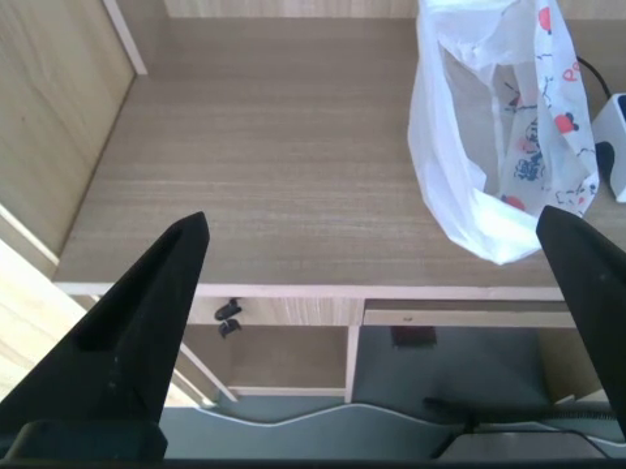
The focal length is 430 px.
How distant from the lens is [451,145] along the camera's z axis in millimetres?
377

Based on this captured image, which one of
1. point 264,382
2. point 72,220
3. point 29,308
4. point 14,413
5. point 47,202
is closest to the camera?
point 14,413

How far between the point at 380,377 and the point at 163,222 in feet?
2.517

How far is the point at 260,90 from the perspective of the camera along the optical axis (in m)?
0.585

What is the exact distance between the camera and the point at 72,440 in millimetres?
68

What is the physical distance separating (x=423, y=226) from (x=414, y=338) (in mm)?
727

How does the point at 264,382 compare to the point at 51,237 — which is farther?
the point at 264,382

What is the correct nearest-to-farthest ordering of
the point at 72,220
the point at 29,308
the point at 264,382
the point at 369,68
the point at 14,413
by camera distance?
the point at 14,413
the point at 72,220
the point at 29,308
the point at 369,68
the point at 264,382

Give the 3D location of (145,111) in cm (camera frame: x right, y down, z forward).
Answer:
(-21.7, -16.0, 56.7)

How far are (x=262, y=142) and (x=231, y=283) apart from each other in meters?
0.194

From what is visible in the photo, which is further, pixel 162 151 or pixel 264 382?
pixel 264 382

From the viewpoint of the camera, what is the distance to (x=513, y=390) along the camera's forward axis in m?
1.020

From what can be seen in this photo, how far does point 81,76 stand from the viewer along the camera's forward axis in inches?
19.29

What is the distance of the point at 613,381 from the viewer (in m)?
0.089

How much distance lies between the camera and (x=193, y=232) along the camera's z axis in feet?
0.391

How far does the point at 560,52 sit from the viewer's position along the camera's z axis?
0.474m

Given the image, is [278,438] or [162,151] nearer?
[162,151]

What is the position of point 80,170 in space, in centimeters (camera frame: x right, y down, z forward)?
(-25.9, -7.2, 48.8)

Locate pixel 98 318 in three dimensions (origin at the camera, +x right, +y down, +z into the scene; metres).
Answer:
(-0.042, 0.017, 0.086)

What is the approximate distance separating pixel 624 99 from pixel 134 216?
554mm

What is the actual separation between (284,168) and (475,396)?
81.7 centimetres

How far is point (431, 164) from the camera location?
0.410 metres

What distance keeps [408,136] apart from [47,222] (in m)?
0.388
